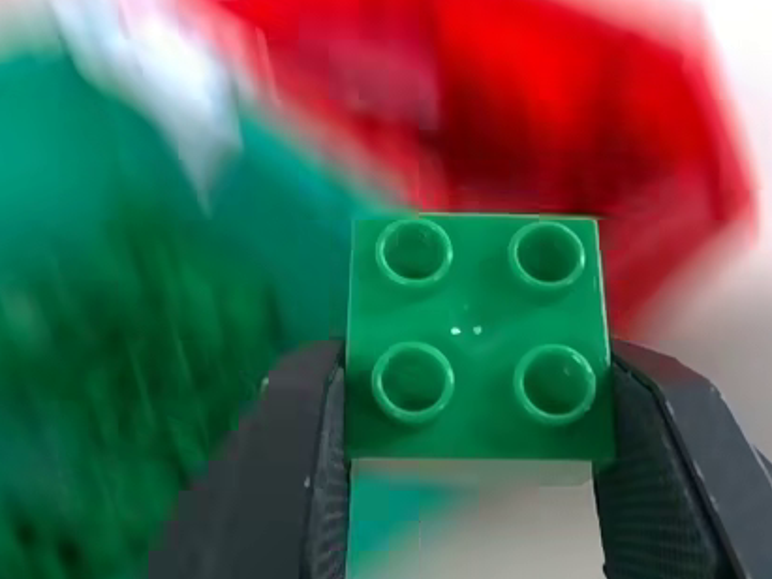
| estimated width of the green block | 0.031 meters |
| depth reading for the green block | 0.090 meters |
